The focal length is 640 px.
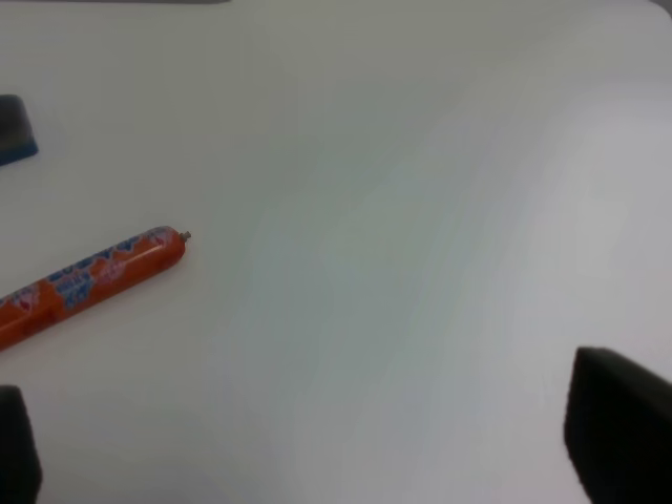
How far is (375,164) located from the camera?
1.683 feet

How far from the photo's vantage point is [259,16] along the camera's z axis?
24.52 inches

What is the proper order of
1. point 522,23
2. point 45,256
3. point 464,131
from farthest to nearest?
point 522,23 → point 464,131 → point 45,256

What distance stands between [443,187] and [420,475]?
0.224m

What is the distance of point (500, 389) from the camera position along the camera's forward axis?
1.322 ft

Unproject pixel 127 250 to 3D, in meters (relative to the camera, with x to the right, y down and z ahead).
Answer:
(-0.141, -0.010, 0.427)

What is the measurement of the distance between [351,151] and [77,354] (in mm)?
254

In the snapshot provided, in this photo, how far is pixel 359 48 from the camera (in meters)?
0.597

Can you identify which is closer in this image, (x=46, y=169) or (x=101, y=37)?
(x=46, y=169)

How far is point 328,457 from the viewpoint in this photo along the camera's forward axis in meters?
0.376

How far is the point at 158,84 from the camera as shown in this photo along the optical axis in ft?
1.851

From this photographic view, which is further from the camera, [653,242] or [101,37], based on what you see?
[101,37]

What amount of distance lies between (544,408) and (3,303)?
0.339 m

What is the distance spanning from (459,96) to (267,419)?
1.080 ft

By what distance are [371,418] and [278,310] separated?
0.097 metres

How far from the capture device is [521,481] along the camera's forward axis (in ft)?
1.215

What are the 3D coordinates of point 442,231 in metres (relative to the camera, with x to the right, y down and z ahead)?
(0.074, -0.025, 0.475)

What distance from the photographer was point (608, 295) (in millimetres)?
444

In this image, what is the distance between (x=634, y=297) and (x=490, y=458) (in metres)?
0.159

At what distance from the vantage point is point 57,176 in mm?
500

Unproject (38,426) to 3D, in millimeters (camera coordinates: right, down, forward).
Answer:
(-180, 96, 385)

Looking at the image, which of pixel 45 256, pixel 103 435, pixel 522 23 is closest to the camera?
pixel 103 435

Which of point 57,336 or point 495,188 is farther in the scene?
point 495,188
